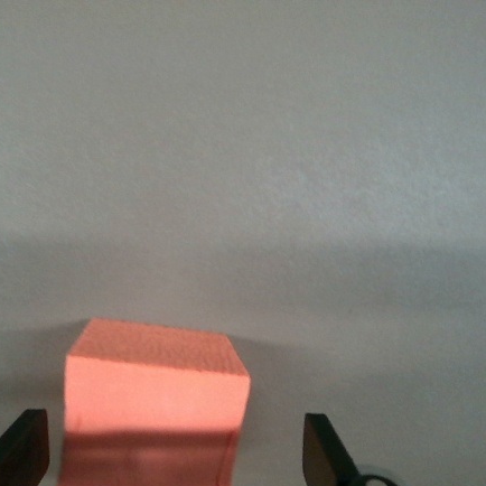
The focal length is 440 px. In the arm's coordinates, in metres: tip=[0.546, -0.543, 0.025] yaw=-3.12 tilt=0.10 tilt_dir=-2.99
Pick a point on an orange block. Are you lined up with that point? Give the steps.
Orange block: at (157, 394)
Where the gripper would land: (176, 437)
Error right in the picture ≈ -0.006 m
Error up in the picture ≈ 0.027 m
Picture right, in the arm's axes = (cos(yaw), sin(yaw)) = (cos(-3.12), sin(-3.12)) = (-1.000, -0.022)
Picture up, in the arm's axes = (-sin(yaw), cos(yaw)) = (0.022, -1.000)
Move = error right × picture right + error up × picture up = -0.006 × (-1.000, -0.022) + 0.027 × (0.022, -1.000) = (0.007, -0.027) m
Target = tip + move = (0.546, -0.543) + (0.007, -0.027) = (0.553, -0.570) m
Length of the move = √(0.007² + (-0.027)²) = 0.028 m
Lined up (within 0.02 m)? 0.028 ≥ 0.02, so no
